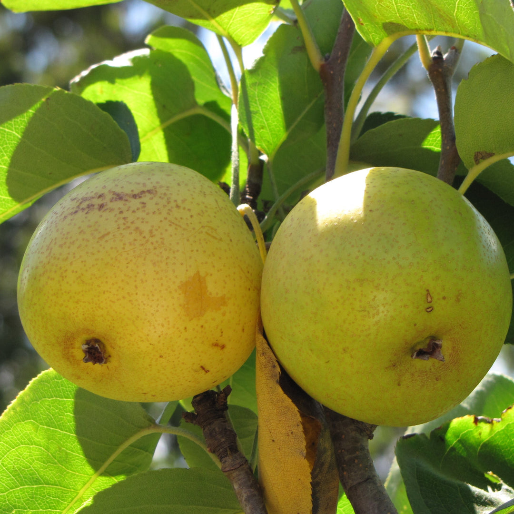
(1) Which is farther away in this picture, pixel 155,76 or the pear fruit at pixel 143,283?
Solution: Pixel 155,76.
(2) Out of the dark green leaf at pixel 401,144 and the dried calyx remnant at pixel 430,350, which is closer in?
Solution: The dried calyx remnant.
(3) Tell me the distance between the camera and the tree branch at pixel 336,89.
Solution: 29.7 centimetres.
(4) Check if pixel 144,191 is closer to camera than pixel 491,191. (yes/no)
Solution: Yes.
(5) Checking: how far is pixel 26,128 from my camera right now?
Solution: 28.8 centimetres.
